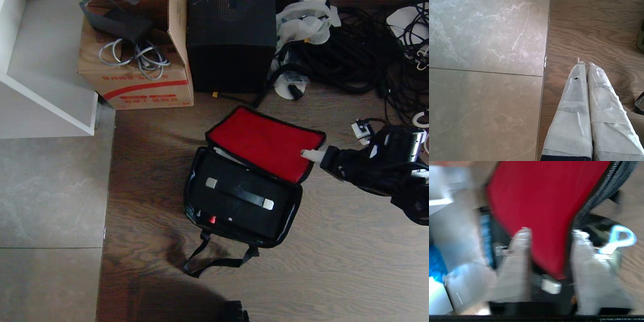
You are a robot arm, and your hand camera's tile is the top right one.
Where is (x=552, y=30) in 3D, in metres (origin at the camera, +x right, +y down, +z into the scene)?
(0.054, -0.156, 0.626)

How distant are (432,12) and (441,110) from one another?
0.309 metres

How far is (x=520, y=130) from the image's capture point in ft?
1.984

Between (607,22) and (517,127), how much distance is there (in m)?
0.417

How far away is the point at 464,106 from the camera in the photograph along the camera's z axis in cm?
63.9

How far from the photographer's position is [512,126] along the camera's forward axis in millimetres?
609

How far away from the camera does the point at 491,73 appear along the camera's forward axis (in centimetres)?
63.7

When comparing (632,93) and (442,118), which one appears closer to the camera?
(632,93)

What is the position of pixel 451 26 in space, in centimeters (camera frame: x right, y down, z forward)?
(-25.9, -16.8, 67.4)

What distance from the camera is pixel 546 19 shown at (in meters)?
0.633

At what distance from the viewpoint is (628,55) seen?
1.912 feet

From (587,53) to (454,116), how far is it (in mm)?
440

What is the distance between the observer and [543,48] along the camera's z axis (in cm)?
62.4

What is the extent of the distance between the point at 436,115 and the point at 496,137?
0.645ft

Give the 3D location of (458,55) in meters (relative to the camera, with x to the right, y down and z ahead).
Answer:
(-0.233, -0.077, 0.660)

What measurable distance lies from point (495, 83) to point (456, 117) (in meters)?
0.152

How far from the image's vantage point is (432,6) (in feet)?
2.269

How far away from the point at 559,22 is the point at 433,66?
0.410m

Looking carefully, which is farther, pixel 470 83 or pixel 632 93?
pixel 470 83

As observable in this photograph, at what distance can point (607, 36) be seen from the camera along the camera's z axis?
1.965ft
